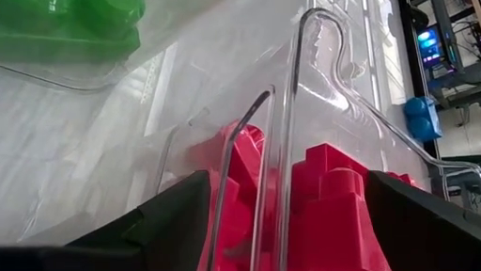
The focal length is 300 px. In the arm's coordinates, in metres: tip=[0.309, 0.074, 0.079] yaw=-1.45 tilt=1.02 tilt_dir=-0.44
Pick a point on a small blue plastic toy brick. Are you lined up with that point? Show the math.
Small blue plastic toy brick: pixel (422, 119)
Where the gripper would land if lowered straight down: (173, 223)
Offset right in the image ≈ 0.382 m
Offset up in the image ≈ 0.200 m
Image right, in the arm's axes = (cos(yaw), sin(yaw)) = (cos(-1.45), sin(-1.45)) = (0.121, -0.993)
Image up, in the arm's axes = (-sin(yaw), cos(yaw)) = (0.993, 0.121)
Move = offset right × image right + offset up × image up = 0.382 × (0.121, -0.993) + 0.200 × (0.993, 0.121) = (0.245, -0.355) m
Goal = tip + move = (0.309, 0.074) + (0.245, -0.355) = (0.554, -0.281) m
Distance to move = √(0.245² + (-0.355)²) = 0.431 m
Lined up (within 0.02 m)? 0.431 ≥ 0.02, so no
